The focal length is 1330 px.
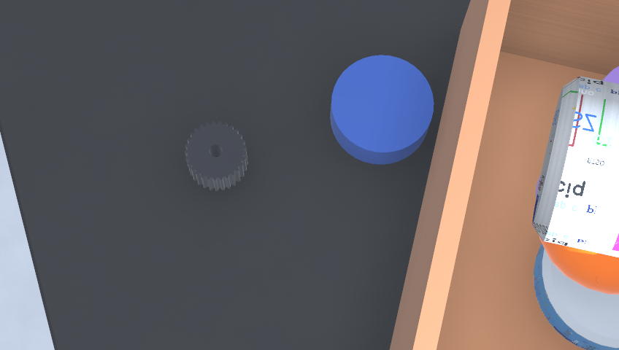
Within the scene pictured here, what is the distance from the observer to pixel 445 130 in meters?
0.687

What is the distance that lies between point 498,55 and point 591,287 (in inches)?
5.87

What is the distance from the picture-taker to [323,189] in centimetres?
77.2

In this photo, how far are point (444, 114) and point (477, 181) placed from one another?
5.1cm

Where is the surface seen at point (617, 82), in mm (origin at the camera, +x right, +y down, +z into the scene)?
(164, -49, 709)

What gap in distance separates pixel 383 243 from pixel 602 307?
0.128 metres

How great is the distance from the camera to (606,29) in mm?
727

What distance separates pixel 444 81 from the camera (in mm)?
790

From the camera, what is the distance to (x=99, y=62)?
0.790 m

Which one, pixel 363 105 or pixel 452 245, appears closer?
pixel 452 245

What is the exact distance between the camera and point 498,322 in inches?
29.52

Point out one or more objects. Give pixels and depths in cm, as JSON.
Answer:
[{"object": "gear", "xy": [213, 146], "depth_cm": 75.7}]

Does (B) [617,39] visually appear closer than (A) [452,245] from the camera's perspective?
No

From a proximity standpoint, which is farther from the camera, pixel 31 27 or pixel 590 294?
pixel 31 27

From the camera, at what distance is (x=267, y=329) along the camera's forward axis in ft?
2.461

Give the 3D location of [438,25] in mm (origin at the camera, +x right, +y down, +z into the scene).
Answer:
(77, -90, 799)

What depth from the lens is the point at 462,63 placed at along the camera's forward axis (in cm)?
67.4

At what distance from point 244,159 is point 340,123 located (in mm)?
58
